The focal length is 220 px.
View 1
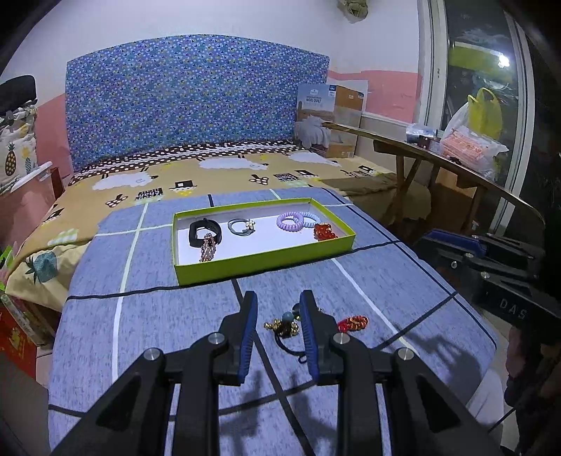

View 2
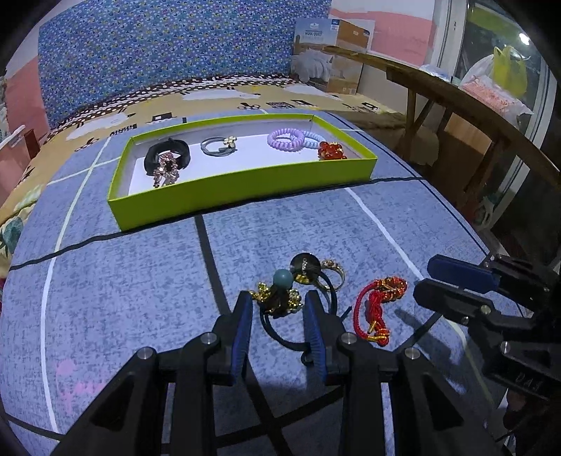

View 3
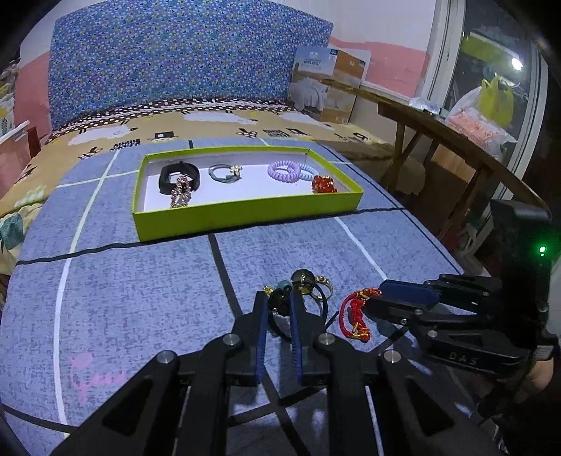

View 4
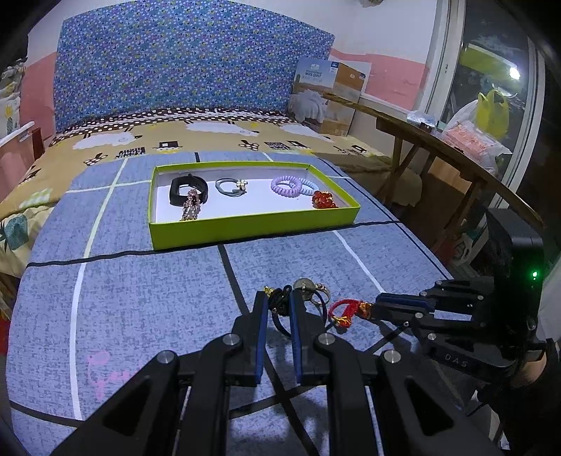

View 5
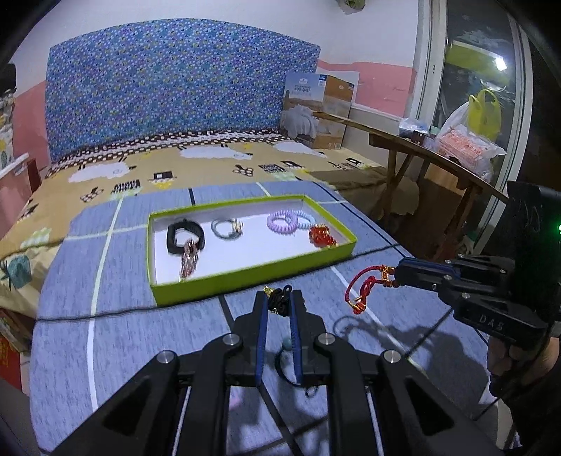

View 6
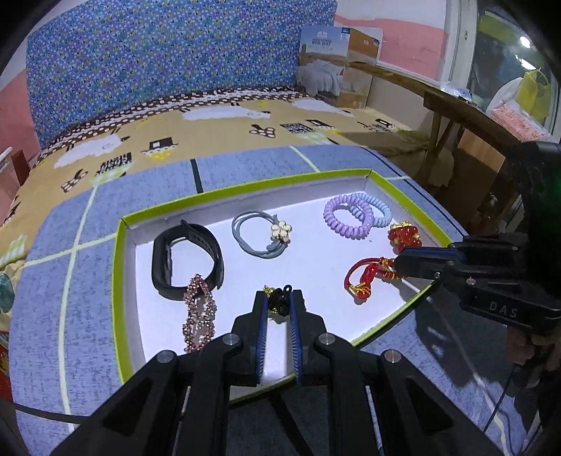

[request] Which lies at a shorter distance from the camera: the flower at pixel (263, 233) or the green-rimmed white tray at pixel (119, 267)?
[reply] The closer one is the green-rimmed white tray.
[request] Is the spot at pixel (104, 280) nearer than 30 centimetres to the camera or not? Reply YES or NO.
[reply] YES
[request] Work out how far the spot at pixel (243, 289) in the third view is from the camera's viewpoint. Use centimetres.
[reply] 16.6 centimetres or so.
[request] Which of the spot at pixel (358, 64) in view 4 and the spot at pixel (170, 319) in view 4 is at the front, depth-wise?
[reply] The spot at pixel (170, 319) in view 4 is in front.
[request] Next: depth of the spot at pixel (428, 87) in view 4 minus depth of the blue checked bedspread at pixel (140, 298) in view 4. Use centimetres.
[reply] My estimate is 70.3 centimetres.
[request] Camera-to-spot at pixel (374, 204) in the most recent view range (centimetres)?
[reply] The camera is 23.8 centimetres from the spot at pixel (374, 204) in the most recent view.
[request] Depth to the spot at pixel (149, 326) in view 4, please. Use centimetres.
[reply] I'd say 13.9 centimetres.
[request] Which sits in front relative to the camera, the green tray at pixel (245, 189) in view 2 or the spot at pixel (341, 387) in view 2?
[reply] The spot at pixel (341, 387) in view 2 is closer to the camera.
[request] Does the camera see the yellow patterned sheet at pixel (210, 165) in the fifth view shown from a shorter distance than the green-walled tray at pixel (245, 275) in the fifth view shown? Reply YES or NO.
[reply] NO
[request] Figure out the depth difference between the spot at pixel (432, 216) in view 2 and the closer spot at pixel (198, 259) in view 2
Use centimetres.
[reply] It's 7.2 centimetres deeper.
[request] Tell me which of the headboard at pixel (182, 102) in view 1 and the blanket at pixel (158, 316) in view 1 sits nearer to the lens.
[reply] The closer one is the blanket.
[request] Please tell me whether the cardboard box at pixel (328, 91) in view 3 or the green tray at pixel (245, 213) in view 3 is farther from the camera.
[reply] The cardboard box is further away.
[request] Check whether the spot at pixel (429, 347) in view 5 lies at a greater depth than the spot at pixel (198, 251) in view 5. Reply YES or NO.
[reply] NO
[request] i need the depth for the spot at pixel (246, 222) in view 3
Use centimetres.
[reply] Around 21.9 centimetres.
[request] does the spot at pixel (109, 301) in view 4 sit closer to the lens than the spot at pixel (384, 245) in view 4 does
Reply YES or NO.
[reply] YES
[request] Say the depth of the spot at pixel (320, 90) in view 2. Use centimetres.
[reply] It's 105.0 centimetres away.
